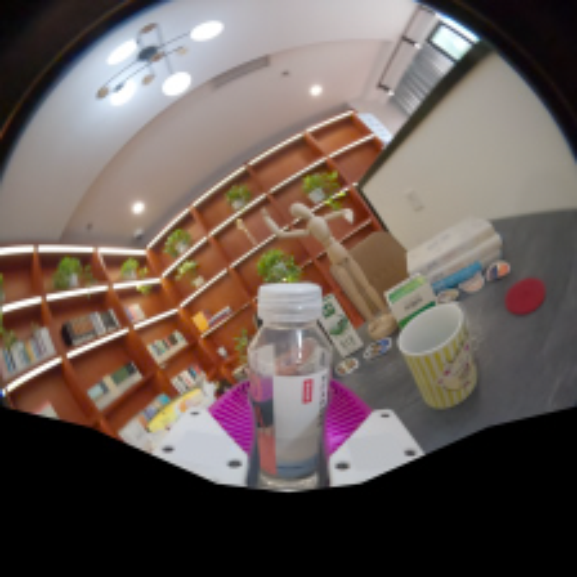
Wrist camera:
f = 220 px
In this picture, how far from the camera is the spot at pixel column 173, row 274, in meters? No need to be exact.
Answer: Estimated at 2.73 m.
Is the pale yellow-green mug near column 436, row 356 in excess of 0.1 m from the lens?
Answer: yes
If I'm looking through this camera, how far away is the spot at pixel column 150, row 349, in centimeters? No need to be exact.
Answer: I'd estimate 203 cm.
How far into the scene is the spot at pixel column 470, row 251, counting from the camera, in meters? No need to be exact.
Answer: The spot at pixel column 470, row 251 sits about 0.34 m away.
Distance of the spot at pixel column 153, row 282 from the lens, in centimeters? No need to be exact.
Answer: Estimated at 244 cm.
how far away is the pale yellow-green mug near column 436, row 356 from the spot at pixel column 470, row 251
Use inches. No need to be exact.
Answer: It's about 13 in.
